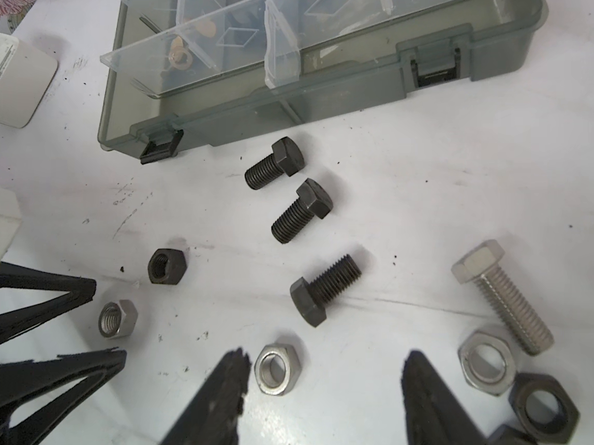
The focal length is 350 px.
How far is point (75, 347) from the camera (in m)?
0.27
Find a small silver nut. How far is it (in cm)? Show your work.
Pixel: (278, 355)
Edge pixels: (254, 369), (300, 369)
Span in the image = 300 - 254 = 46 px
Real span ≈ 2.7 cm
Distance = focal length * real span / span in the image = 350 * 2.7 / 46 = 20.5 cm
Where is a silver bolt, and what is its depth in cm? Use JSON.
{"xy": [478, 269], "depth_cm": 16.7}
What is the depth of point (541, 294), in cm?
17.5
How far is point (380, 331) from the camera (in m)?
0.20
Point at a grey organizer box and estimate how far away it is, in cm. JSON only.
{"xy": [234, 68], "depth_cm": 28.9}
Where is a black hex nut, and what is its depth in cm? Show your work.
Pixel: (168, 262)
Edge pixels: (147, 265), (186, 267)
Span in the image = sqrt((186 - 147)^2 + (267 - 265)^2) = 39 px
Real span ≈ 2.9 cm
Distance = focal length * real span / span in the image = 350 * 2.9 / 39 = 26.0 cm
